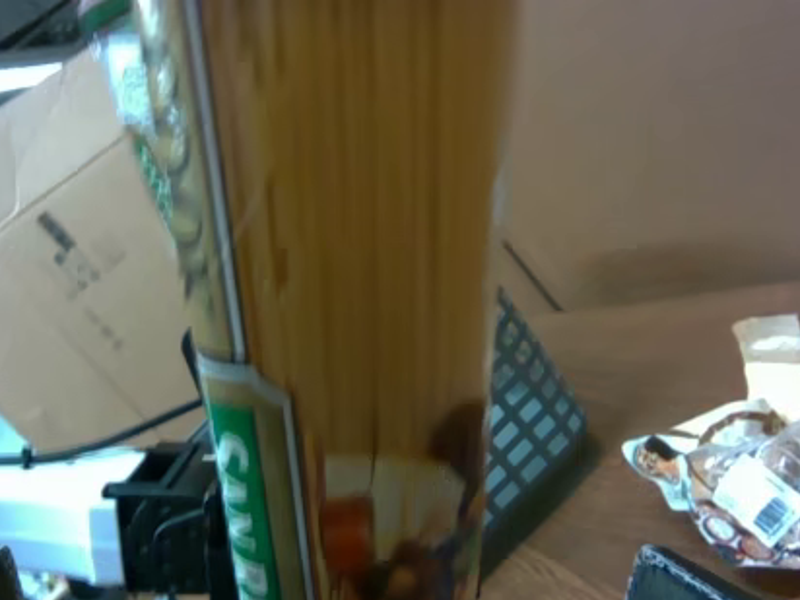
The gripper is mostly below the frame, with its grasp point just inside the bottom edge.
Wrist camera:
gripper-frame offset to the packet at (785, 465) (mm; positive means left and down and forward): -308, 173, 276
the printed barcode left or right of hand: right
